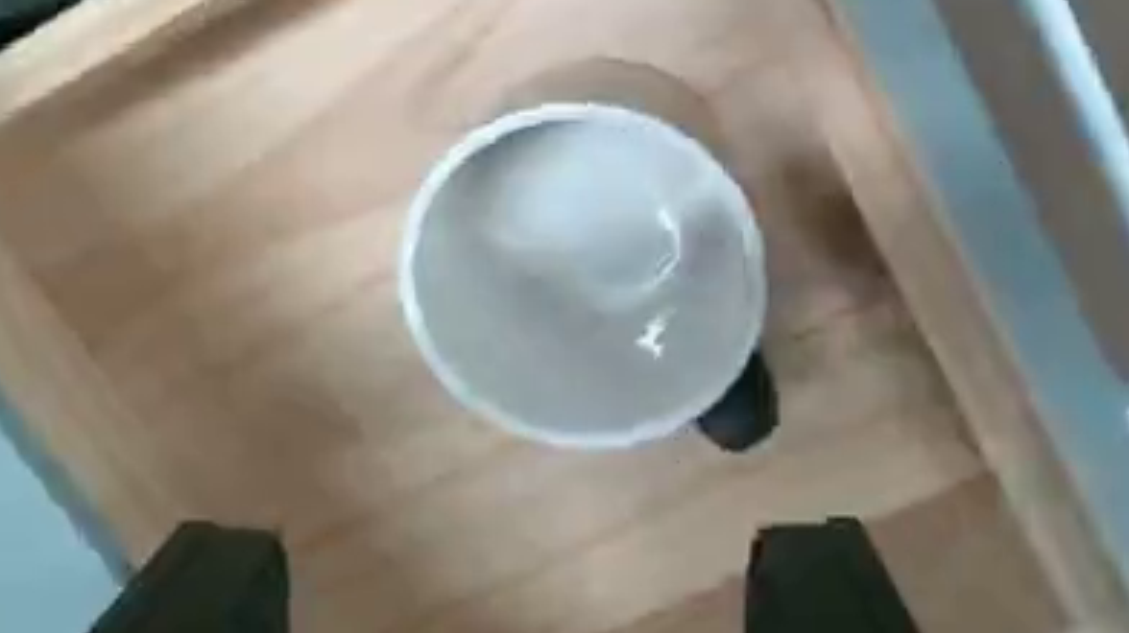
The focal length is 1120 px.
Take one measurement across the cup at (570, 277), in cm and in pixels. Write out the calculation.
Physical size ≈ 9.4 cm
Edges: (398, 277), (764, 277)
Size in the image = 764 - 398 = 366 px
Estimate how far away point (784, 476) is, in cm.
39.7
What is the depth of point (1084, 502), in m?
0.246
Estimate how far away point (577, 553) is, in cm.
41.1
